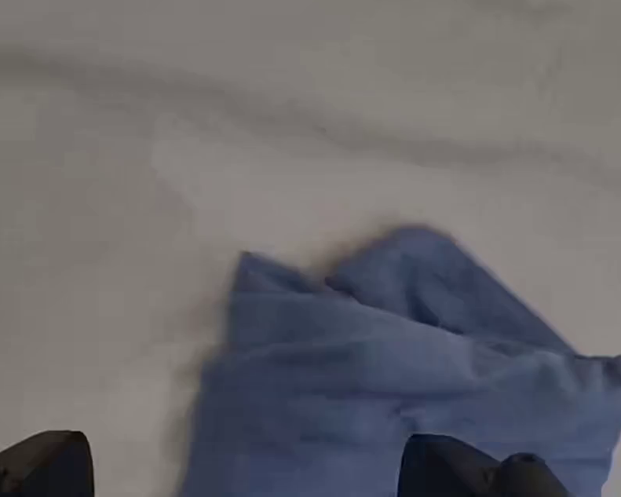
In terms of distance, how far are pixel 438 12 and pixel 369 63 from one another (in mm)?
80

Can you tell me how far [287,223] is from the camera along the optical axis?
0.700 feet

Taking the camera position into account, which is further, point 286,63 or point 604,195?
point 604,195

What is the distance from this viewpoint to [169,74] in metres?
0.205

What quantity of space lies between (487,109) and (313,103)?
0.399 ft

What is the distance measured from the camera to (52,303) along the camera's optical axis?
17.6 cm

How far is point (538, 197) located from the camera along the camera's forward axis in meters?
0.271

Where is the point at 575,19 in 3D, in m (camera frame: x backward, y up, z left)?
(-0.335, 0.207, -0.252)

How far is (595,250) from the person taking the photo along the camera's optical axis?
0.285 metres

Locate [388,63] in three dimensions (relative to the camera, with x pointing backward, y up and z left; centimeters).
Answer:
(-24.9, 10.9, -4.8)

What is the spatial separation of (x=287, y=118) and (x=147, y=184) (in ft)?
0.258

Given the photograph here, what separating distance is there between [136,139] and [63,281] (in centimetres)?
7.5

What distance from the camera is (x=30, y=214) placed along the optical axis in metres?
0.177

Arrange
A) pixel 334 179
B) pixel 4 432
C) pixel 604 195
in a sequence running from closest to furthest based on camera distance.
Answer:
pixel 4 432, pixel 334 179, pixel 604 195

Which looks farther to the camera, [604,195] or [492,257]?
[604,195]

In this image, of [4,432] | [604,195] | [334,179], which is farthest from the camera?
[604,195]

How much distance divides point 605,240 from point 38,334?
0.365 meters

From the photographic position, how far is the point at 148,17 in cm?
20.6

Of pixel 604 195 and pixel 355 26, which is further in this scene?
pixel 604 195

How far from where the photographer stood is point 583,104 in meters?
0.310

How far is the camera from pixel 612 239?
0.967 ft

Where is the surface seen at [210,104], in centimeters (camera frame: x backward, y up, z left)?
(-21.0, 7.2, 4.8)

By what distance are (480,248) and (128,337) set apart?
0.194 meters
